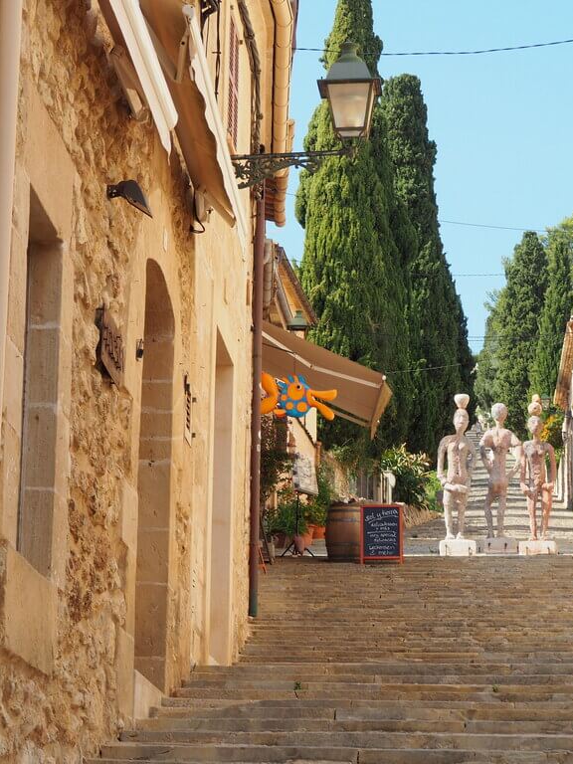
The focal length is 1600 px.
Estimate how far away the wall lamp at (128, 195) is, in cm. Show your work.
Endpoints: (106, 193), (152, 213)
Actual span ≈ 23.4 cm
Span in pixels = √((152 − 106)² + (213 − 193)²) = 50 px
Depth = focal length × actual span / span in pixels = 1600 × 23.4 / 50 = 748.8 cm
